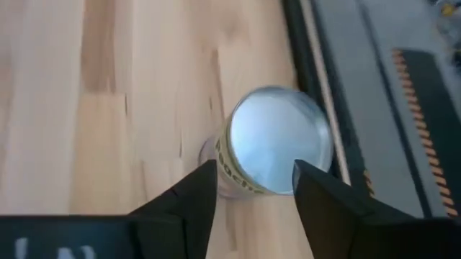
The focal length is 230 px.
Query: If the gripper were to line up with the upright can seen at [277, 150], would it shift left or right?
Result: right
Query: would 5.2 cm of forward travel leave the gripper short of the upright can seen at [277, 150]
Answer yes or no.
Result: no
